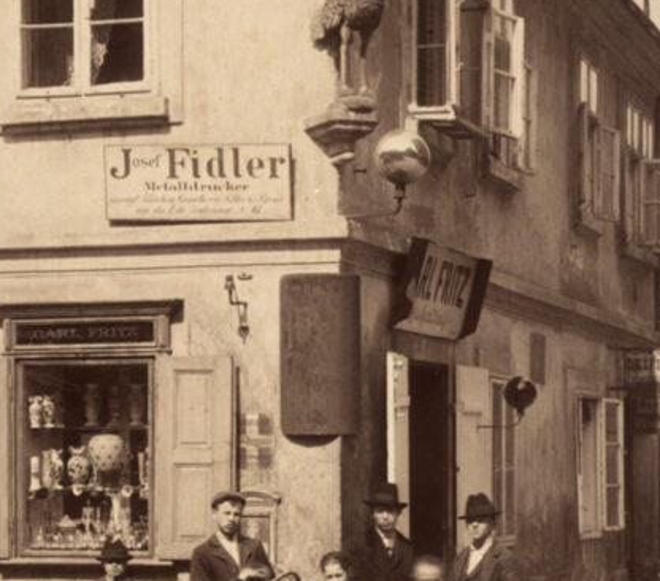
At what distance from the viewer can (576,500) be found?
20.9 metres

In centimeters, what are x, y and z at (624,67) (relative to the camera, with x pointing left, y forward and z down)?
(-339, 2361, -257)

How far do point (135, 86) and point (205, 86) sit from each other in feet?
1.74

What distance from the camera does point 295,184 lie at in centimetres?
1418

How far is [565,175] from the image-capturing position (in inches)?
812

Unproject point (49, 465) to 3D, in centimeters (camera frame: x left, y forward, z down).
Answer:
(202, 1473, 126)

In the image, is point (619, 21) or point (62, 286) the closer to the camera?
point (62, 286)

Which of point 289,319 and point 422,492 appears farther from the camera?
point 422,492

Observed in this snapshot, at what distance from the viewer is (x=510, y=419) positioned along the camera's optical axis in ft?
60.9

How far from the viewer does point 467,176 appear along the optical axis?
17215 mm

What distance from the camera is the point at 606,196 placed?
22291 mm

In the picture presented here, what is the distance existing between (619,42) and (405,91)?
8.12m

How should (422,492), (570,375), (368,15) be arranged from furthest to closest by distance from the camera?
1. (570,375)
2. (422,492)
3. (368,15)

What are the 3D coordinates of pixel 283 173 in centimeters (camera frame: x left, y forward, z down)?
(32, 1416, -81)

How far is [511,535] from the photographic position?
18.4m

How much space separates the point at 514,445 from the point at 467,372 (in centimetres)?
199

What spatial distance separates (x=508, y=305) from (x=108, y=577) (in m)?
6.18

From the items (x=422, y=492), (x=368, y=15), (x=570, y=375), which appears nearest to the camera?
(x=368, y=15)

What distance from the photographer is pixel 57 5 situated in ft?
49.0

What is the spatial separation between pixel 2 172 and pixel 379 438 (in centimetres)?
334

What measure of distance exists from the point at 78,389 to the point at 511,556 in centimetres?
351

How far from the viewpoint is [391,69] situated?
15.2 m
